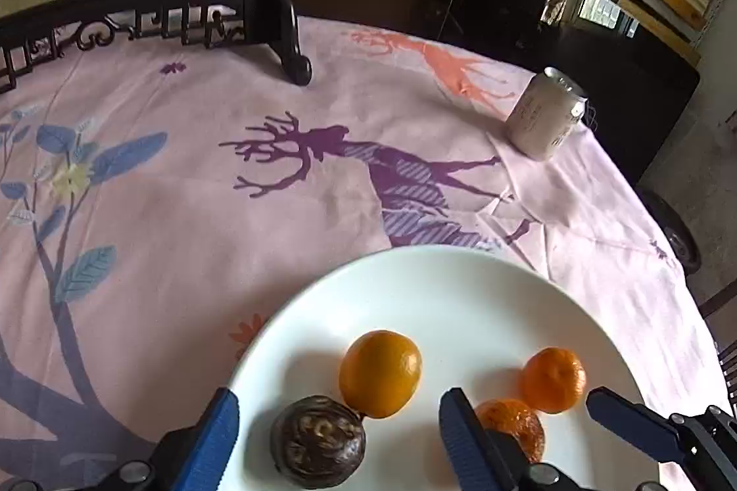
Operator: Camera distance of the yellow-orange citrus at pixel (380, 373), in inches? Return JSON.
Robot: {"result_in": 6.6}
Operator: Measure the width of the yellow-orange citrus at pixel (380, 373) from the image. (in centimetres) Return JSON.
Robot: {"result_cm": 3.6}
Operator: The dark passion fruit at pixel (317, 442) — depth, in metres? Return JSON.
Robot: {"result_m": 0.154}
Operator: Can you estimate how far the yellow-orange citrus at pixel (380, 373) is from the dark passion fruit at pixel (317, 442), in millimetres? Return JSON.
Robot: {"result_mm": 39}
